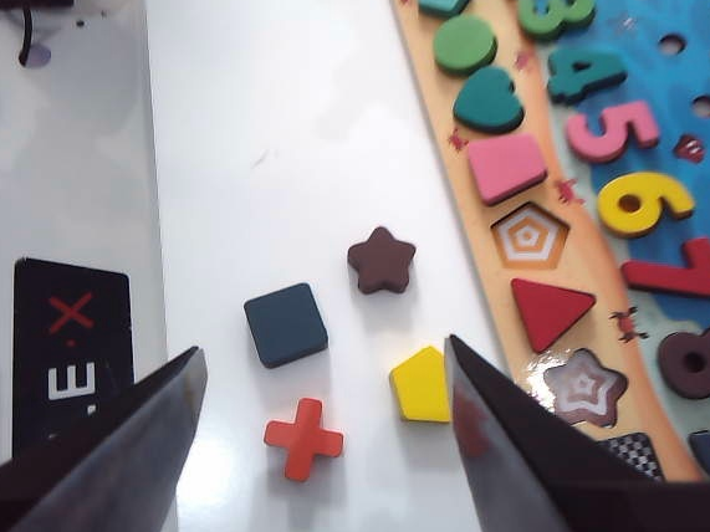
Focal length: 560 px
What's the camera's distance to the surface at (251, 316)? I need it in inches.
10.3in
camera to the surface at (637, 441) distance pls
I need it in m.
0.240m
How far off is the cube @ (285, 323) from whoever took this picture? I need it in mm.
261mm
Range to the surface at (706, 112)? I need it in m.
0.269m
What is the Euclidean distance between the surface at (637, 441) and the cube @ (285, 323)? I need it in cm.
15.9cm
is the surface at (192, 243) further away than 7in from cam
yes
